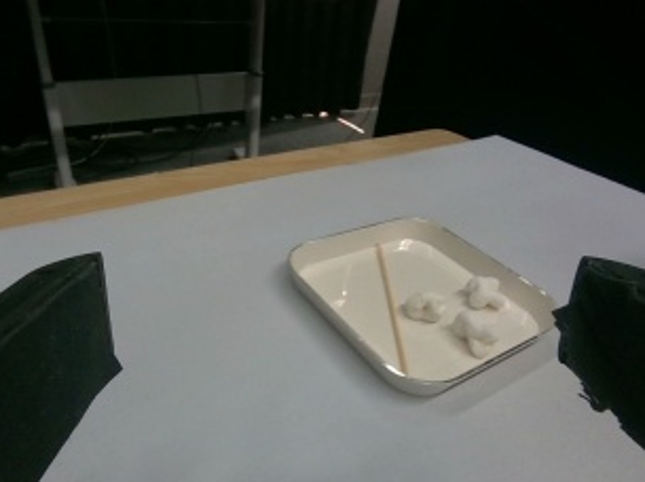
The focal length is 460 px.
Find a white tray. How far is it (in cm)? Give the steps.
Pixel: (432, 261)
Edges: (358, 229), (491, 362)
Apparent size = √((491 - 358)² + (362 - 229)²) = 188 px
Real size ≈ 14.0 cm
Depth = focal length · real size / apparent size = 460 · 14.0 / 188 = 34.3 cm
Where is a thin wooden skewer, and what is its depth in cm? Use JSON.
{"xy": [379, 254], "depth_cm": 36.9}
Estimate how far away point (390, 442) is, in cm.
23.1
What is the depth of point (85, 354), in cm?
7.7
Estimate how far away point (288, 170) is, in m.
0.54
